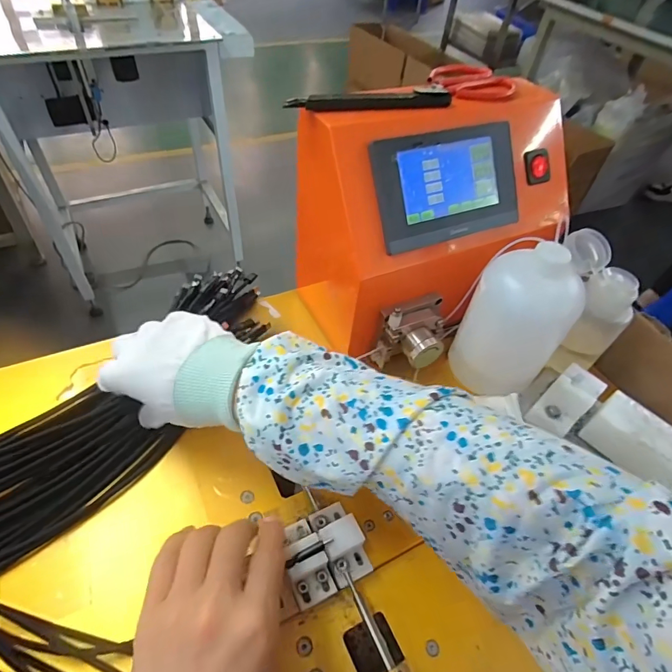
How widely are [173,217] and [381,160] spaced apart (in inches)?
62.22

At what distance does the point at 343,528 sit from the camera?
0.29 meters

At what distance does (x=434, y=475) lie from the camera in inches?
8.40

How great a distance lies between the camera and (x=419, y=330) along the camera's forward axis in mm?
392

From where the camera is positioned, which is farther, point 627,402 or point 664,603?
point 627,402

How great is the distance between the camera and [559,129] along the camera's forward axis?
39.2 centimetres

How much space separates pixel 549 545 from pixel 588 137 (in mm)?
1889

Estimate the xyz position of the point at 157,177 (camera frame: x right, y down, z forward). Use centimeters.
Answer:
(-90.8, -80.8, 218.9)

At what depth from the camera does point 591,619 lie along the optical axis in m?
0.18

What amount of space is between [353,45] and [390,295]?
2518 millimetres

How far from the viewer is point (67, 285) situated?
1.40 m

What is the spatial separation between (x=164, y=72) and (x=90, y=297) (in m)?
0.69

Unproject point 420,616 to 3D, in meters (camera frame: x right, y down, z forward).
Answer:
(0.055, 0.184, 0.282)

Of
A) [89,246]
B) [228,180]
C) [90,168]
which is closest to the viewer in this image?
[228,180]

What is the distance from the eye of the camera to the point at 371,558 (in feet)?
0.98

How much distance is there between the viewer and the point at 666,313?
4.774 feet

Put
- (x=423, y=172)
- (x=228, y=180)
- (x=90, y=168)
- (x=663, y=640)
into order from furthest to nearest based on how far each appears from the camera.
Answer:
1. (x=90, y=168)
2. (x=228, y=180)
3. (x=423, y=172)
4. (x=663, y=640)

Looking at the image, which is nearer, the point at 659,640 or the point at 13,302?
the point at 659,640

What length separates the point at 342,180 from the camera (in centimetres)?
31.7

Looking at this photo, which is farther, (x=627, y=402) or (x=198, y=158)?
(x=198, y=158)

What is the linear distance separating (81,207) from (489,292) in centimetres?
164.3

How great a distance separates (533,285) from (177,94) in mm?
1305

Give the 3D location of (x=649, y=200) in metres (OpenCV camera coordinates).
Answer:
(1.476, -0.638, 2.025)
